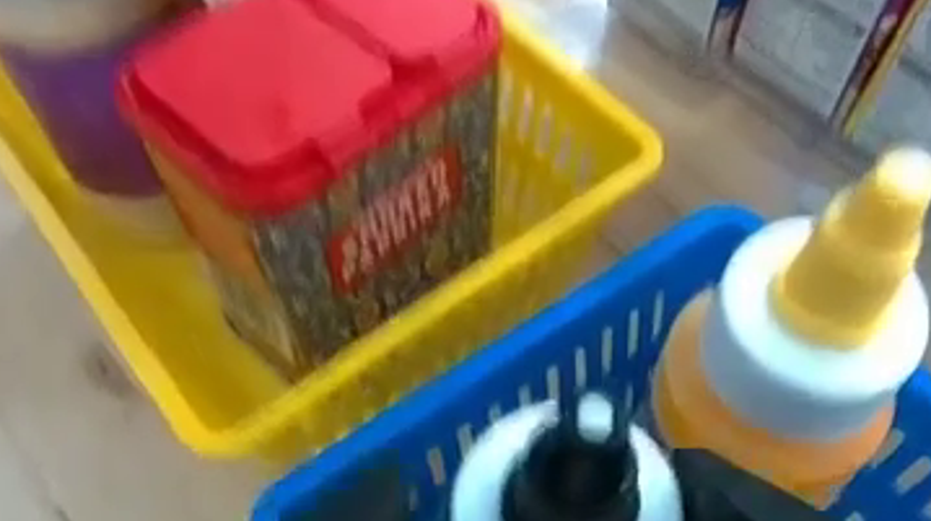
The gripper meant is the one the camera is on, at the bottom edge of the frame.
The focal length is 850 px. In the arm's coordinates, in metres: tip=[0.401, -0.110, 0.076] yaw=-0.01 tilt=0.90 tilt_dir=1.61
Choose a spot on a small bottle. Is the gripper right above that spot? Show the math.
Small bottle: pixel (797, 346)
Going straight down, the gripper lands at: (561, 496)
Offset right in the picture ~ 0.030 m
Offset up in the picture ~ 0.015 m
Picture right, in the arm's axes = (cos(yaw), sin(yaw)) = (cos(-0.01), sin(-0.01)) = (1.000, -0.010)
Picture up, in the arm's axes = (-sin(yaw), cos(yaw)) = (0.010, 1.000)
Move = offset right * picture right + offset up * picture up = 0.030 * (1.000, -0.010) + 0.015 * (0.010, 1.000) = (0.030, 0.015) m
Target = tip + move = (0.401, -0.110) + (0.030, 0.015) = (0.431, -0.095) m
Distance to move = sqrt(0.030**2 + 0.015**2) = 0.034 m
Lined up (within 0.02 m)? 0.034 >= 0.02, so no
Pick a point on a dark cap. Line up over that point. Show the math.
Dark cap: pixel (571, 488)
Going straight down, the gripper lands at: (561, 496)
Offset right in the picture ~ 0.000 m
Offset up in the picture ~ -0.009 m
Picture right, in the arm's axes = (cos(yaw), sin(yaw)) = (cos(-0.01), sin(-0.01)) = (1.000, -0.010)
Picture up, in the arm's axes = (-sin(yaw), cos(yaw)) = (0.010, 1.000)
Move = offset right * picture right + offset up * picture up = 0.000 * (1.000, -0.010) + (-0.009) * (0.010, 1.000) = (0.000, -0.009) m
Target = tip + move = (0.401, -0.110) + (0.000, -0.009) = (0.401, -0.119) m
Distance to move = sqrt(0.000**2 + (-0.009)**2) = 0.009 m
Lined up to begin with (within 0.02 m)? 0.009 < 0.02, so yes
